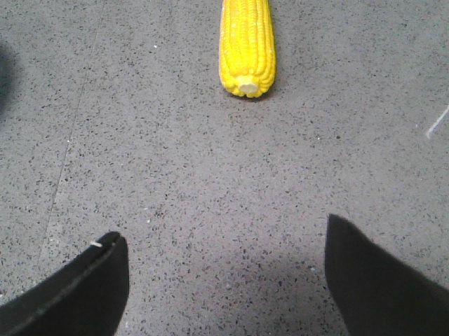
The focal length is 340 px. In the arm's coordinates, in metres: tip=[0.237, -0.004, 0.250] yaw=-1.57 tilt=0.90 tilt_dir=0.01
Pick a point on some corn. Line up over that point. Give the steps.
Corn: at (247, 40)
Spot straight below the gripper: (234, 313)
Offset right in the image ≈ 0.018 m
Offset up in the image ≈ 0.215 m
Image right, in the arm's axes = (cos(yaw), sin(yaw)) = (cos(-1.57), sin(-1.57)) = (0.001, -1.000)
Image up, in the arm's axes = (-sin(yaw), cos(yaw)) = (1.000, 0.001)
Move = offset right * image right + offset up * image up = 0.018 * (0.001, -1.000) + 0.215 * (1.000, 0.001) = (0.215, -0.018) m
Target = tip + move = (0.237, -0.004) + (0.215, -0.018) = (0.452, -0.022) m
Length of the move = sqrt(0.215^2 + (-0.018)^2) = 0.216 m
Lined up to begin with (within 0.02 m)? 0.216 >= 0.02, so no
